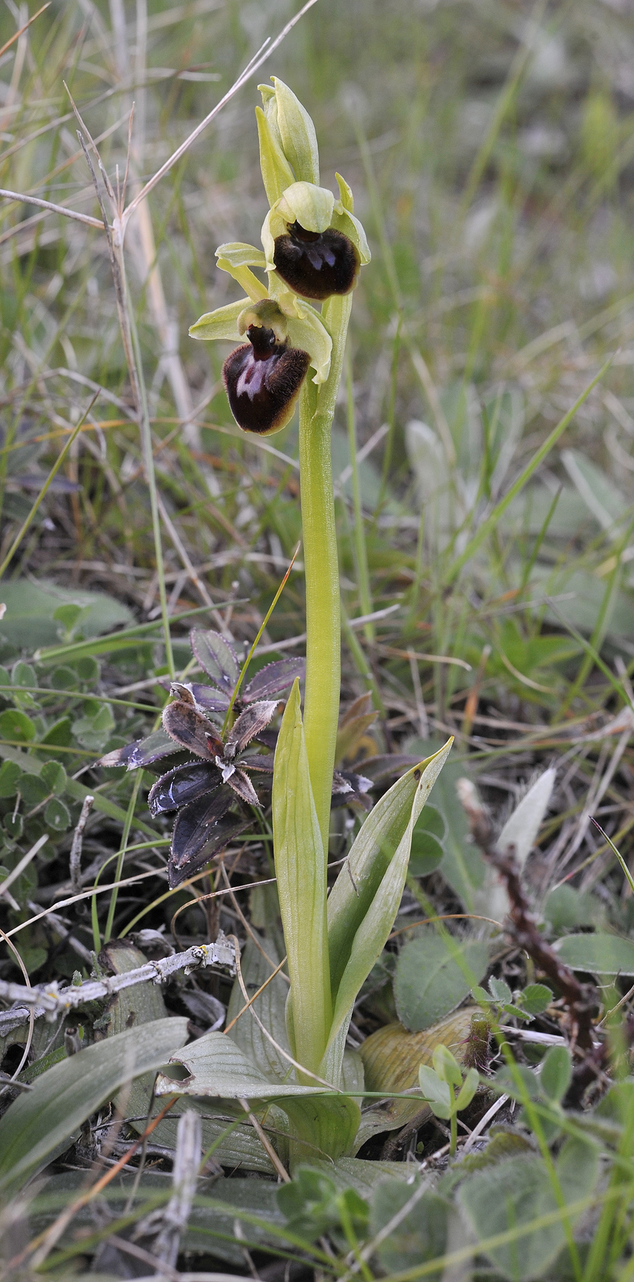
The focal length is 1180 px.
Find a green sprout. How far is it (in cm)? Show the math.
Pixel: (446, 1087)
Endpoints: (440, 1045), (452, 1157)
Size in pixels = sqrt((452 - 440)**2 + (1157 - 1045)**2) = 113 px
Physical size ~ 1.5 cm
Distance from the camera = focal length * physical size / size in pixels = 1180 * 1.5 / 113 = 15.7 cm
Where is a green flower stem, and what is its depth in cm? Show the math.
Pixel: (322, 567)
Endpoints: (326, 859), (334, 297)
Size in pixels = sqrt((334 - 326)**2 + (859 - 297)**2) = 562 px
Physical size ~ 8.0 cm
Distance from the camera = focal length * physical size / size in pixels = 1180 * 8.0 / 562 = 16.8 cm
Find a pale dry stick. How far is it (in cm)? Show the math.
Pixel: (138, 381)
Endpoints: (71, 99), (173, 673)
Size in pixels = sqrt((173 - 71)**2 + (673 - 99)**2) = 583 px
Physical size ~ 10.6 cm
Distance from the camera = focal length * physical size / size in pixels = 1180 * 10.6 / 583 = 21.5 cm
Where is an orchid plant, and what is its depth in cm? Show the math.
Pixel: (305, 739)
Endpoints: (274, 77), (305, 1154)
Size in pixels = sqrt((305 - 274)**2 + (1154 - 77)**2) = 1077 px
Physical size ~ 15.2 cm
Distance from the camera = focal length * physical size / size in pixels = 1180 * 15.2 / 1077 = 16.7 cm
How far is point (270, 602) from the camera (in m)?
0.262
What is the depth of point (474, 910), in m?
0.209
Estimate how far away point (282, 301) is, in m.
0.162
